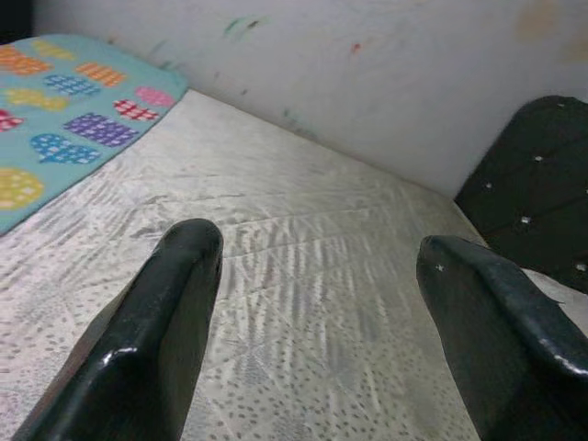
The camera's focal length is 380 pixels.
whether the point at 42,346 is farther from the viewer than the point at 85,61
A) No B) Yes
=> A
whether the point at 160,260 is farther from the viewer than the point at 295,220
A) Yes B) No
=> B
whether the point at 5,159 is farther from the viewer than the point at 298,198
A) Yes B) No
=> B
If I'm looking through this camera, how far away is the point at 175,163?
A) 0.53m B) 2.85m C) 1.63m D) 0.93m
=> D
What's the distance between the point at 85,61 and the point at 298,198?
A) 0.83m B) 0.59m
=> A
